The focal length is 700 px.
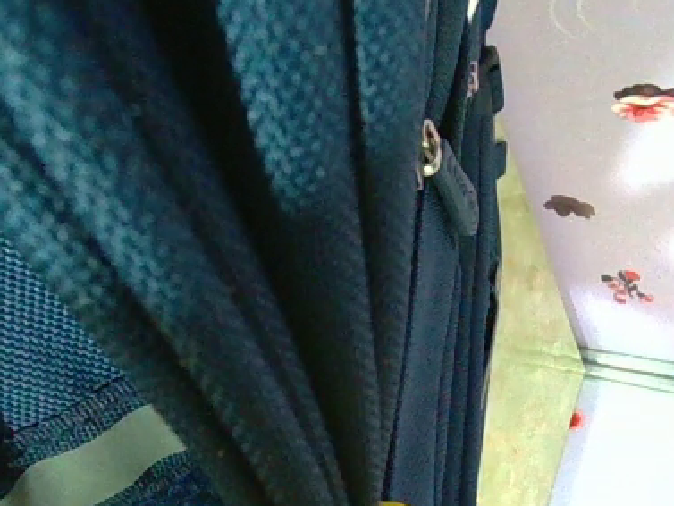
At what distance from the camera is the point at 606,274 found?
2.256 feet

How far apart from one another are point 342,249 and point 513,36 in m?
0.445

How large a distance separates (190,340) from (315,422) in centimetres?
1.7

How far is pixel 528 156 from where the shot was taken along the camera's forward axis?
57.2cm

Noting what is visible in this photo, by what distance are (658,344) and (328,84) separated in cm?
81.0

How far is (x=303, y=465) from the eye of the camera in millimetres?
59

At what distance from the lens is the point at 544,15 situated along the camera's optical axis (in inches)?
17.57

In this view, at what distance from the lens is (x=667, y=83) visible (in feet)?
1.506

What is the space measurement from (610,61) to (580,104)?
1.83 inches

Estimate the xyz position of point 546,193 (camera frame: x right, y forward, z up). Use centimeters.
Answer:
(17.9, 60.7, 5.0)

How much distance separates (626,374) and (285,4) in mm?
869

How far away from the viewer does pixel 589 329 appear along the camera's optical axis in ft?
2.638

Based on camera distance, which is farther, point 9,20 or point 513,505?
point 513,505

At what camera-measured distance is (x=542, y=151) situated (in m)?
0.560

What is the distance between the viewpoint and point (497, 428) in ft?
1.932

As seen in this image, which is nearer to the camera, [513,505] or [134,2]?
[134,2]

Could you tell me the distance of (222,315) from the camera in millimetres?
54

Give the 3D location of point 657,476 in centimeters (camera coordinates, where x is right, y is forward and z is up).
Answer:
(35.7, 77.4, -25.0)

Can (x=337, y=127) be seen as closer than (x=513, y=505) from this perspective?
Yes

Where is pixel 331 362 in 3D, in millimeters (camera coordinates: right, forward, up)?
(-1, 64, -10)

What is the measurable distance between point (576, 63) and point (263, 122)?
45.9 centimetres
